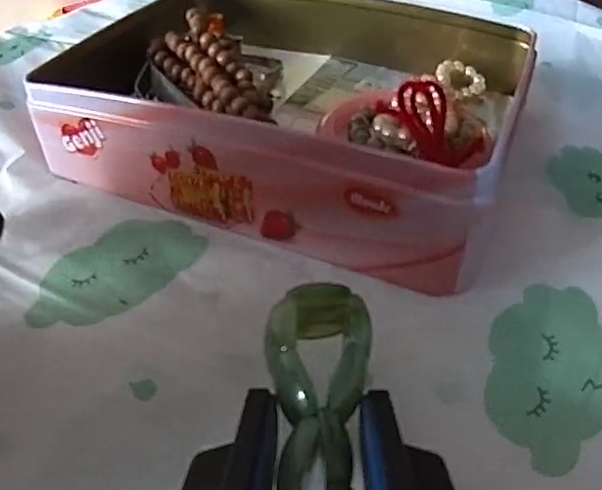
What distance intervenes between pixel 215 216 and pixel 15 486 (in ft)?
0.386

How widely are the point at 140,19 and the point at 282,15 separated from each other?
0.276 feet

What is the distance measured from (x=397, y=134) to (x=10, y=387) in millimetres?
162

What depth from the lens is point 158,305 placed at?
176 mm

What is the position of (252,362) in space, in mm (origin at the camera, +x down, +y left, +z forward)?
(35, 14, 158)

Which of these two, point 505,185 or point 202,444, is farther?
point 505,185

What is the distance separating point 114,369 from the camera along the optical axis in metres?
0.156

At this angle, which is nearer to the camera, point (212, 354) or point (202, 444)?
point (202, 444)

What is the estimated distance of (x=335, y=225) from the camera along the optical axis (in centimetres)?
17.6

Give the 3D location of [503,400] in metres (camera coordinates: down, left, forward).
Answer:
(0.044, -0.058, 0.143)

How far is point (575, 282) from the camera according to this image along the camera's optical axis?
175 mm

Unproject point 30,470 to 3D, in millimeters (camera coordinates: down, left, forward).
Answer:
(61, 75, 126)

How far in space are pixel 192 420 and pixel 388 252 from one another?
3.14 inches

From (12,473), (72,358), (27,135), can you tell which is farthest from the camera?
(27,135)

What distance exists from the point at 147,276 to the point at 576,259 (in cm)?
15.6

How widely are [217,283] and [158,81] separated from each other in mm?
129

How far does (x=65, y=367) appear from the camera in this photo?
0.155 meters

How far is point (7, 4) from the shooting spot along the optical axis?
1.251 m

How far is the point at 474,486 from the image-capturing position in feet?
0.406

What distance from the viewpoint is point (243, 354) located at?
0.526 feet

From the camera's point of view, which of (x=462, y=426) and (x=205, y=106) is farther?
(x=205, y=106)

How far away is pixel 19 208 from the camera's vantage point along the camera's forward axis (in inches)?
8.48

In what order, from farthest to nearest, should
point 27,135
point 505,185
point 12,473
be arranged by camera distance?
point 27,135, point 505,185, point 12,473
